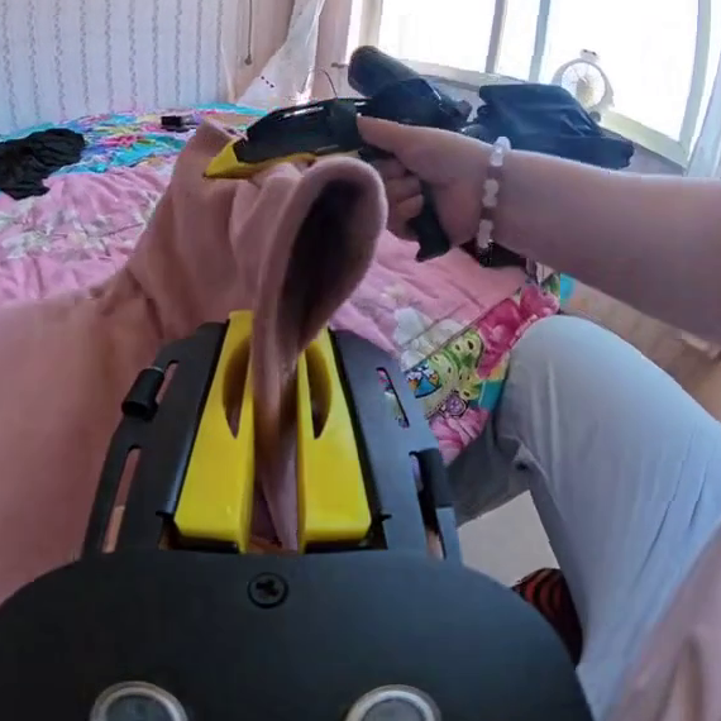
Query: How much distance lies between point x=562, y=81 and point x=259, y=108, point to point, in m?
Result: About 1.765 m apart.
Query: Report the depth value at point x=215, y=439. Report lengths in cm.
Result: It's roughly 7.5 cm from the lens.
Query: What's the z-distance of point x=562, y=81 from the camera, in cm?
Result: About 120.0 cm from the camera.
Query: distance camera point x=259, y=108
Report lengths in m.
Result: The depth is 1.830 m.
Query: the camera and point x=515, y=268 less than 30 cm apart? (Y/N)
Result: N
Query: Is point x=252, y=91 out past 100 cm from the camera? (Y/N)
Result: Y
